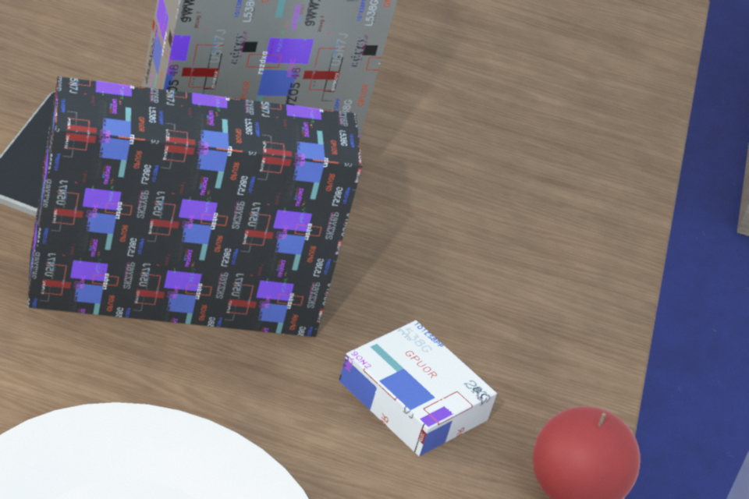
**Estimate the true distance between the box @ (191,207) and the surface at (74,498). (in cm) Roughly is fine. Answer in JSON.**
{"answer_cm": 22}

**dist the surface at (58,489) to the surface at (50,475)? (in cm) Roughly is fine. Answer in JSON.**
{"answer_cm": 1}

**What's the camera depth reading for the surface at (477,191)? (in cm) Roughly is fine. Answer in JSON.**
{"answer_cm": 177}

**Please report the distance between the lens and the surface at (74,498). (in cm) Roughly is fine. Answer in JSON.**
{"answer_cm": 143}

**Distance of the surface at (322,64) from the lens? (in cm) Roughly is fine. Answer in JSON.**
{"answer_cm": 162}

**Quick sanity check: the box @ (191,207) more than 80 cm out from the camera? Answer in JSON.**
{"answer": true}

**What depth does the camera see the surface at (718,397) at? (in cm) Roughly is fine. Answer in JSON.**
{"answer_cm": 274}

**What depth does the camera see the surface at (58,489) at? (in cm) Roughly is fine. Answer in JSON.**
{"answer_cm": 143}

